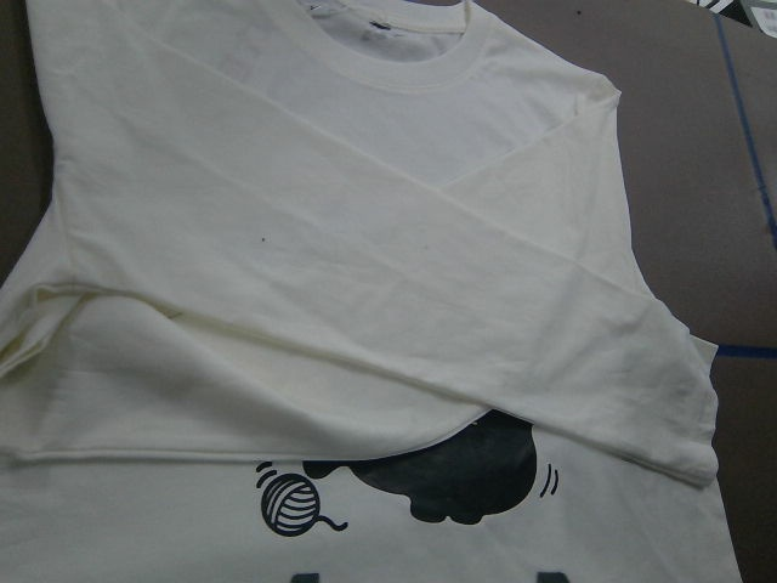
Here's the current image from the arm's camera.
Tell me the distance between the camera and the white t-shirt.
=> 33.9 centimeters
